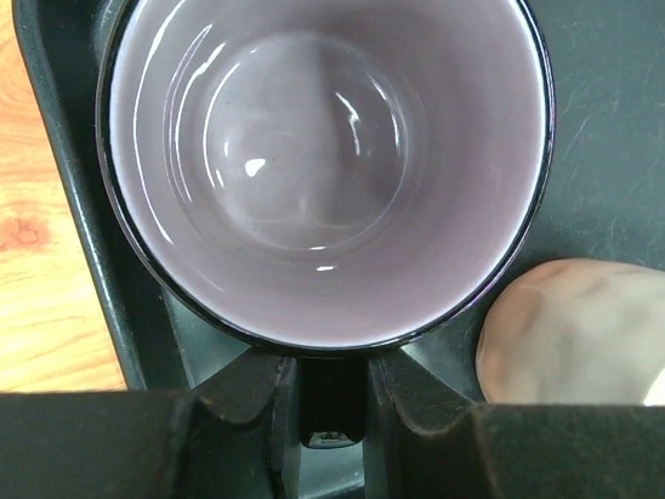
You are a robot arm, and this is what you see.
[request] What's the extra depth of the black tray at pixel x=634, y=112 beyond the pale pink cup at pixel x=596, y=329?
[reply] Around 68 millimeters.
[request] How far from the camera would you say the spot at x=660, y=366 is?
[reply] Around 117 millimeters.
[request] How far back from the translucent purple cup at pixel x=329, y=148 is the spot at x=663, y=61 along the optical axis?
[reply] Around 67 millimeters.
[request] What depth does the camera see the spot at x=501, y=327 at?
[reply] Around 179 millimeters.
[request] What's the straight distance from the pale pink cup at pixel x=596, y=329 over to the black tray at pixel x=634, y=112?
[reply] Around 121 millimeters.
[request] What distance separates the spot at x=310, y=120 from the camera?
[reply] Around 136 millimeters.
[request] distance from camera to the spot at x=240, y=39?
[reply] Around 117 millimeters.
